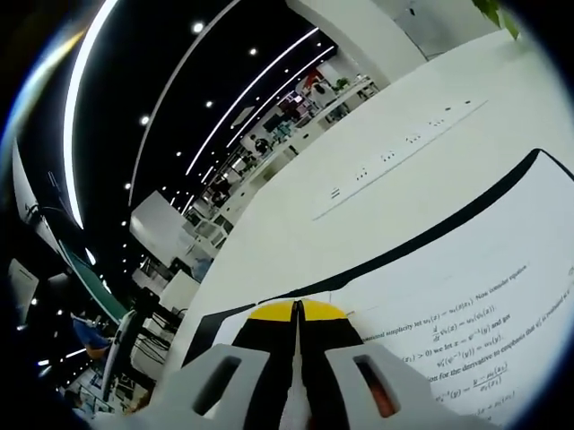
(1) need distance the spot at pixel (282, 199) to the spot at pixel (439, 165)
Give it in m. Round it. Number only.
Solution: 0.36
(2) State how much farther from the camera the spot at pixel (345, 86) is than the spot at pixel (420, 90). Give it in m. Round it. Number only.
Solution: 3.75
(3) Does the spot at pixel (325, 235) lie farther from the camera than the spot at pixel (439, 165)?
Solution: Yes
(4) the camera and the spot at pixel (282, 199) more than 0.2 m apart?
Solution: Yes
